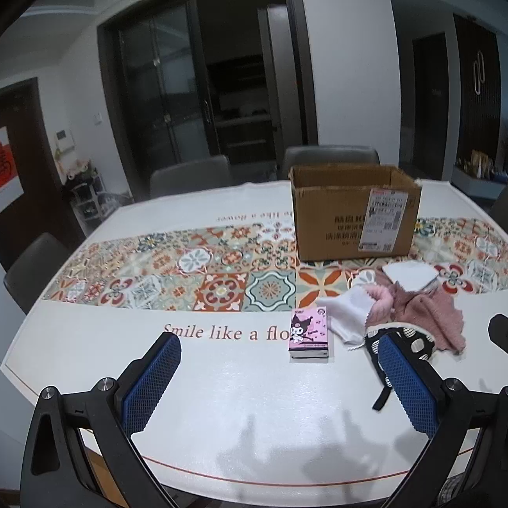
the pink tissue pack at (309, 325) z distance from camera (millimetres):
323
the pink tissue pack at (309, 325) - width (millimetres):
50
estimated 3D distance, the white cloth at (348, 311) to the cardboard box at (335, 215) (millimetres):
169
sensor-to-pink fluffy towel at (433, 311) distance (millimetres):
286
